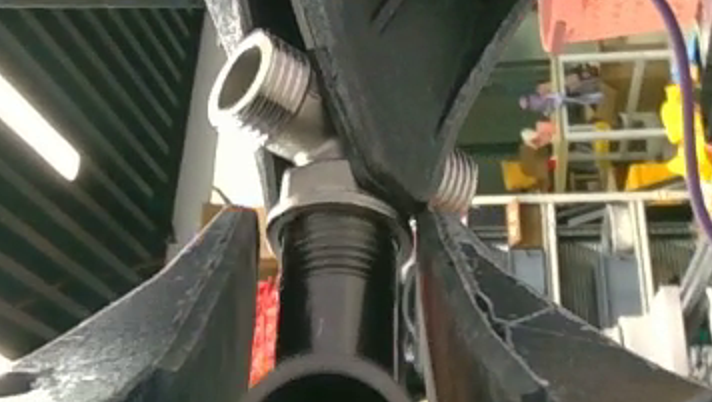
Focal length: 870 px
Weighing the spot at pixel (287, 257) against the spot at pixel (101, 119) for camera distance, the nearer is the spot at pixel (287, 257).
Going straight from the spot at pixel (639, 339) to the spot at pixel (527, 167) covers 3.71 m.
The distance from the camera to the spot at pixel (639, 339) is 1.10 m.
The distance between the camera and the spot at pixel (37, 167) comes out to 3.84 m.
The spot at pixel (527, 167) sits 4.74 m from the camera.
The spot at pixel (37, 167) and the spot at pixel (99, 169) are 0.39 m apart.
